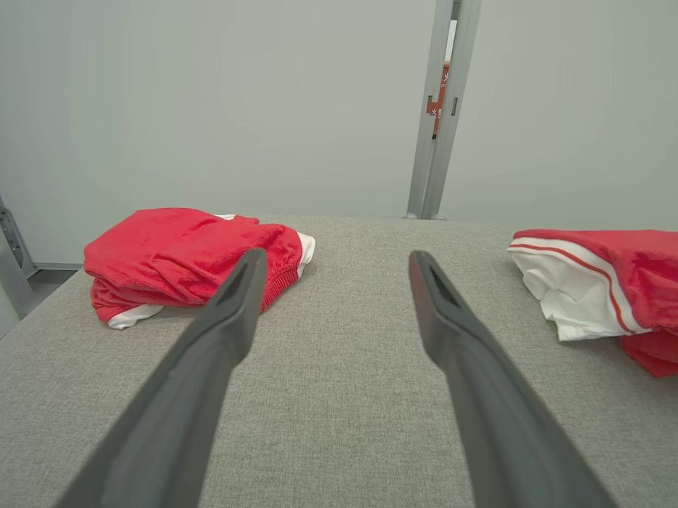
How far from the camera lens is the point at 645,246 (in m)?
0.251

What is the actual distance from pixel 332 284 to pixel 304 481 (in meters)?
0.173

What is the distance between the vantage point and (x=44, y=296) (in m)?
0.820

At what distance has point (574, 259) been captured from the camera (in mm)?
279

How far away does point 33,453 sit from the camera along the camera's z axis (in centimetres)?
19.5

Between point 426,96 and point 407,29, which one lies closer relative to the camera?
point 407,29

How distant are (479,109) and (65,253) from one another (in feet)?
3.404

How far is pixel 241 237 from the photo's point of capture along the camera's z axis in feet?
1.042

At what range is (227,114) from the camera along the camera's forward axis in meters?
0.690

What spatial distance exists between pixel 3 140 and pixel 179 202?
39.6cm

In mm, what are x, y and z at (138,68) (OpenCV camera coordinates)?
(-391, -364, 638)

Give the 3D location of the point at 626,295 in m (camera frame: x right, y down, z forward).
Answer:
(0.202, 0.029, 0.244)

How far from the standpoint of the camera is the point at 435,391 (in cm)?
24.0

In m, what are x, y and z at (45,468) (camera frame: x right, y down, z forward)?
(-0.170, 0.125, 0.188)

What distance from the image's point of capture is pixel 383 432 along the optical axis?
0.216 m

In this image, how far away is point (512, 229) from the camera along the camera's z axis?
0.472 m

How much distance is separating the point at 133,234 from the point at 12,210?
728 millimetres

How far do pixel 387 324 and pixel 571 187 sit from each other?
729 mm

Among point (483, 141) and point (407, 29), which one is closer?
point (407, 29)

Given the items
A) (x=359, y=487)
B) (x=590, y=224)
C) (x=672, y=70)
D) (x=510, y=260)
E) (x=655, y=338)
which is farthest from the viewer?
(x=590, y=224)

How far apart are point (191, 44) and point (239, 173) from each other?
263 millimetres

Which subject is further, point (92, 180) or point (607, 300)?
point (92, 180)

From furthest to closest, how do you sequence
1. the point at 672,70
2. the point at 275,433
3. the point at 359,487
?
the point at 672,70 → the point at 275,433 → the point at 359,487
